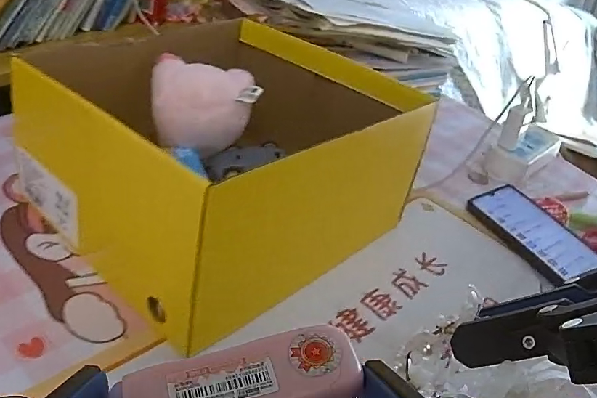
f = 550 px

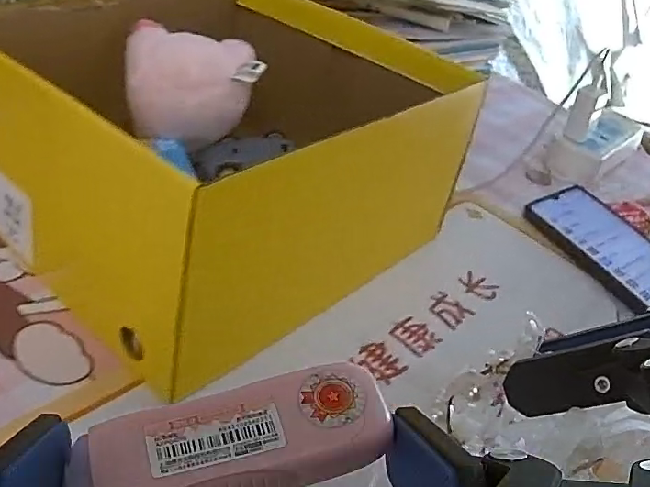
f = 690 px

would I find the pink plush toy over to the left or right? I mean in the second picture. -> left
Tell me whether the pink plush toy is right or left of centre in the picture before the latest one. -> left
